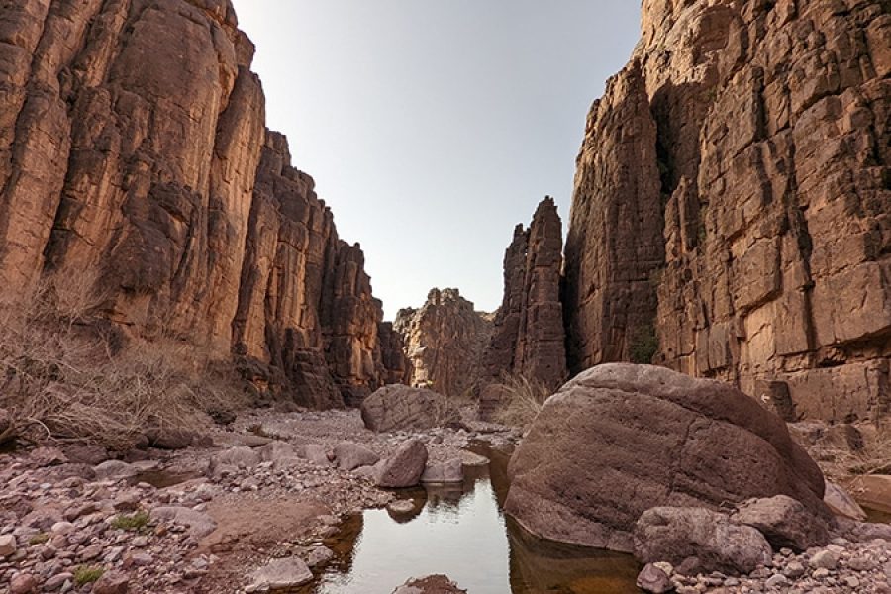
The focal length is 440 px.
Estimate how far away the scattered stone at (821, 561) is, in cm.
516.8
